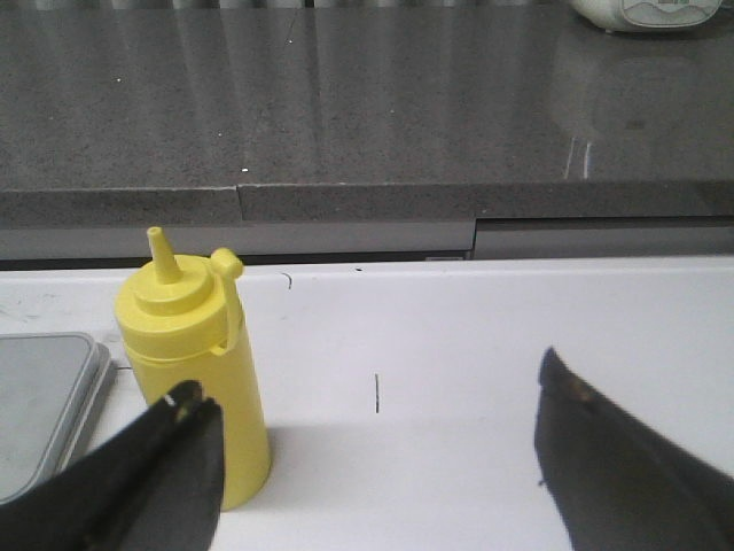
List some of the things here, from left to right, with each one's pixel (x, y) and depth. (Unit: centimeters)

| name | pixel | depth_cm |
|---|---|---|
| gray metal tray | [54, 388] | 39.9 |
| yellow squeeze bottle | [179, 317] | 27.2 |

